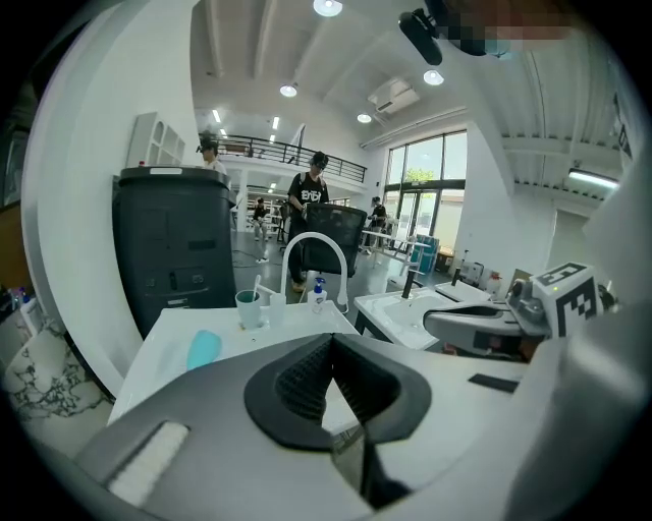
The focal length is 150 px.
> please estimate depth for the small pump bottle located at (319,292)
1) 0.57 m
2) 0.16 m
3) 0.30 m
1)
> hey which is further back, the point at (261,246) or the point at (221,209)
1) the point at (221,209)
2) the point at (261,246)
2)
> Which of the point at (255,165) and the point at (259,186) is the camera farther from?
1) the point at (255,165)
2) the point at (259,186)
2)
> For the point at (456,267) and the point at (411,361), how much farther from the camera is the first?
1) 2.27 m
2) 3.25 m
2)
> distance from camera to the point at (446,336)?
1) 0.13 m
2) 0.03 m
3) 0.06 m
1)
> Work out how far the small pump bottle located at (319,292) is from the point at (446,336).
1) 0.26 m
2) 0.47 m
2)
